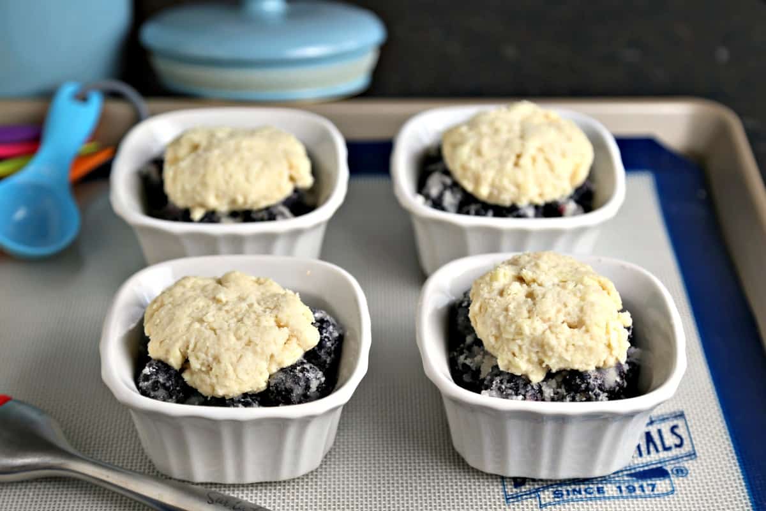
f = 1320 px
I need to know: is the spot at pixel column 396, row 345 over 0.33 m from the camera?
Yes.
Camera distance of the white ramekin @ column 236, row 427?
About 0.467 m.
Estimate the distance that separates the spot at pixel column 396, row 345 and the white ramekin @ column 236, row 427.
About 0.111 m.
Estimate how far from the lens the spot at pixel column 620, row 244 is.
About 0.617 m.
